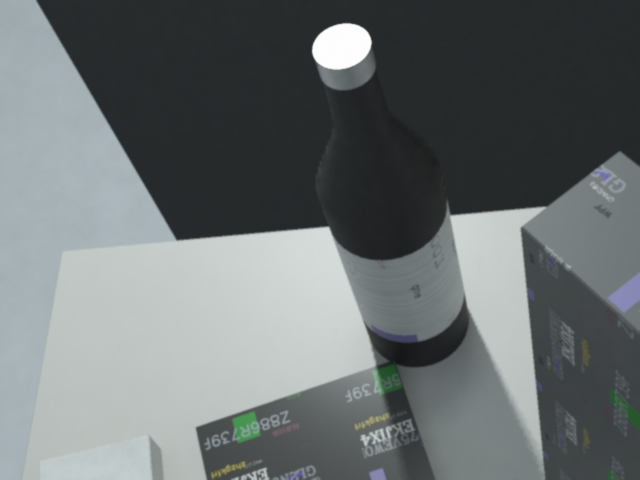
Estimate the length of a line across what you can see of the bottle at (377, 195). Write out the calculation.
Physical span ≈ 7.3 cm
Edge pixels: (322, 207), (443, 183)
Apparent span = √((443 - 322)² + (207 - 183)²) = 123 px
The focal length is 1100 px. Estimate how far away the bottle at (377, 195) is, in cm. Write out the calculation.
Distance from the camera = focal length × physical span / apparent span = 1100 × 7.3 / 123 = 65.3 cm
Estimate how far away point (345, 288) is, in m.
0.840
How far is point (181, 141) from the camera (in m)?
1.097
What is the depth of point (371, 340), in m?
0.800
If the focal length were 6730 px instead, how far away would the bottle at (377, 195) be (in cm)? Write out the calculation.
Distance from the camera = focal length × physical span / apparent span = 6730 × 7.3 / 123 = 399.4 cm
